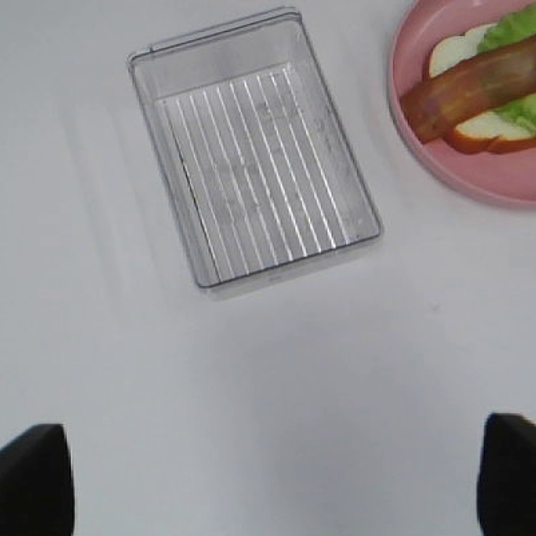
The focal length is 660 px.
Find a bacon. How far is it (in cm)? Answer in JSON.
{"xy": [485, 80], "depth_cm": 48.7}
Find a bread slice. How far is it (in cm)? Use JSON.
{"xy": [485, 132], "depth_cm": 48.7}
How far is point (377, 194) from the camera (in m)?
0.501
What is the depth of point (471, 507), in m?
0.437
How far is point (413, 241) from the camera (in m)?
0.490
